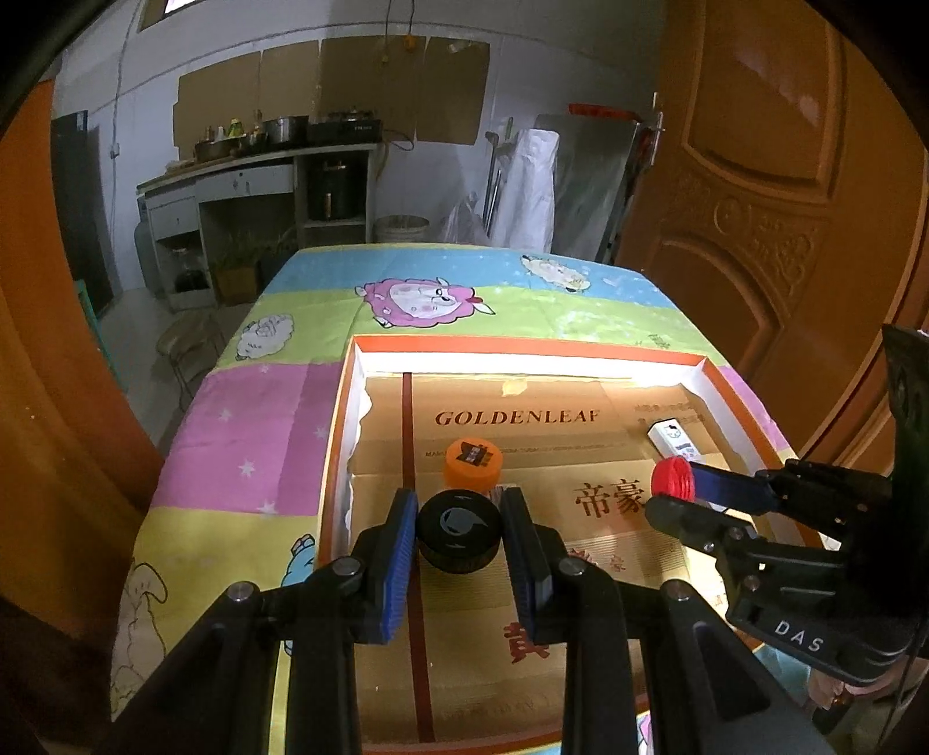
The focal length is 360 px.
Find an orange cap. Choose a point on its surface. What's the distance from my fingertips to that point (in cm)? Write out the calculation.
Where the fingertips would meet: pixel (459, 498), depth ≈ 13.1 cm
Orange cap: pixel (472, 460), depth ≈ 17.9 cm
Ahead = object depth - fingertip depth = 17.9 - 13.1 = 4.8 cm
Right of the fingertips ≈ 0.6 cm
Down from the fingertips ≈ -0.7 cm
Distance = sqrt(ahead^2 + right^2 + down^2) = sqrt(4.8^2 + 0.6^2 + (-0.7)^2) = 4.9 cm
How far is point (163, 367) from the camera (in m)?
1.135
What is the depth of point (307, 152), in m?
1.070
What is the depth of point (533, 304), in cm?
35.6
